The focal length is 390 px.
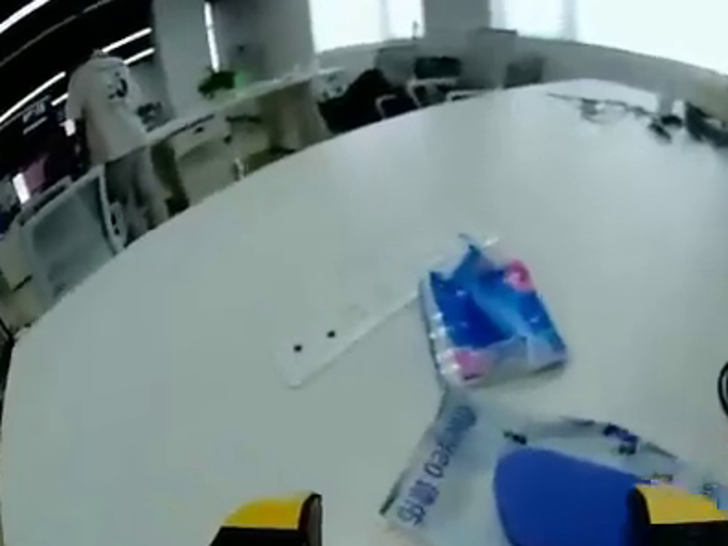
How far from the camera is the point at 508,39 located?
1.623 metres

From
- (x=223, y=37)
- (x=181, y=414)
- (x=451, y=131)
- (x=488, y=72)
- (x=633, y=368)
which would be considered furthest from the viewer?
(x=223, y=37)

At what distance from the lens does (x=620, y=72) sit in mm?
1680

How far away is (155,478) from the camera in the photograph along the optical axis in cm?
26.7

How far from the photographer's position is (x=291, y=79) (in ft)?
9.364

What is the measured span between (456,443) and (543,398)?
80mm

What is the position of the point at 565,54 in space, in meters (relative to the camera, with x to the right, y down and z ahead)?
(1.119, -1.416, 1.911)

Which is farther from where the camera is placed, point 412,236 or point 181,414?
point 412,236

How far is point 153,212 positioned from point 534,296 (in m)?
2.501

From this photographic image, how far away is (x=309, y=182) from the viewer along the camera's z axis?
70.1 cm

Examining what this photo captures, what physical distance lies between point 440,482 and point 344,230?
36.7cm

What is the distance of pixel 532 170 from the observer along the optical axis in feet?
1.937

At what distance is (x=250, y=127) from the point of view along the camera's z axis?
11.872 ft

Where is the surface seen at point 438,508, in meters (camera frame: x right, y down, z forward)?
(0.037, 0.135, 0.192)

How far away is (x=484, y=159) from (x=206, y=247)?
487 mm

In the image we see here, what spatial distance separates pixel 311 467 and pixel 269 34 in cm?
530.0

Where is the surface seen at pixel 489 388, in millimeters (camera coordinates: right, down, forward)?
(93, 87, 272)

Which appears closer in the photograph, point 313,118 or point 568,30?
point 568,30

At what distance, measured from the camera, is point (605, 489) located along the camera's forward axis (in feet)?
0.563

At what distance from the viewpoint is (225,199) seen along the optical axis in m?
0.744

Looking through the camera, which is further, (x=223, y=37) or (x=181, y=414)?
(x=223, y=37)

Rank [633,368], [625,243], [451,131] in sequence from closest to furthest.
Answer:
1. [633,368]
2. [625,243]
3. [451,131]

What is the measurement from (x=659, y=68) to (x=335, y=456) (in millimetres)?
2358
